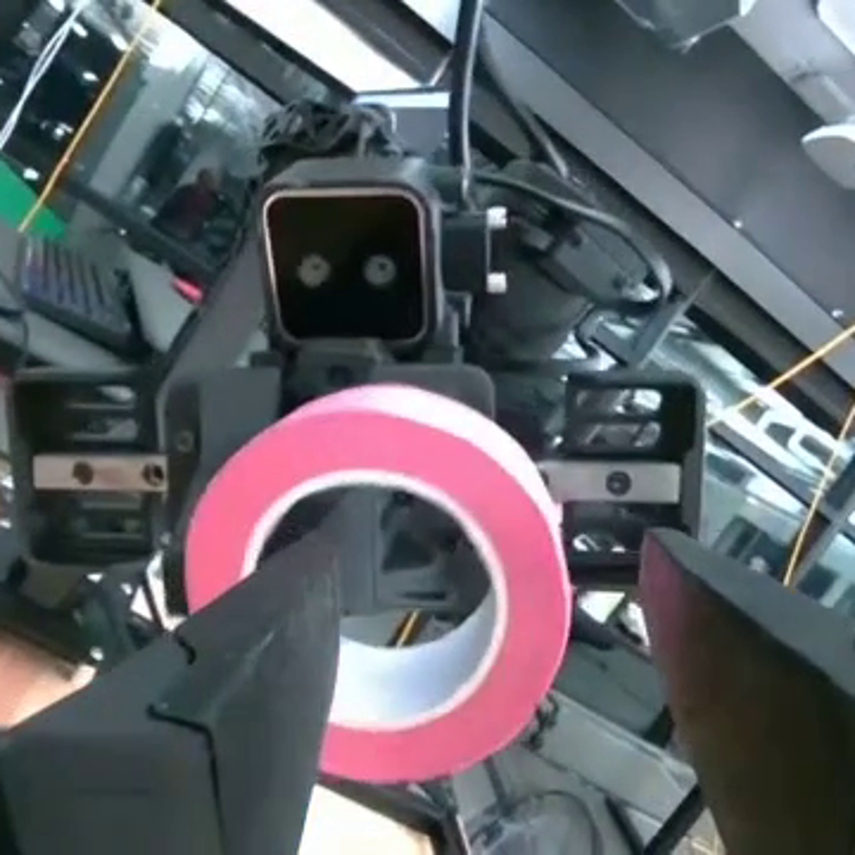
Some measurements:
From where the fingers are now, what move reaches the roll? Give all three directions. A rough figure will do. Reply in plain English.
The move is 0 inches to the left, 1 inch down and 0 inches forward.

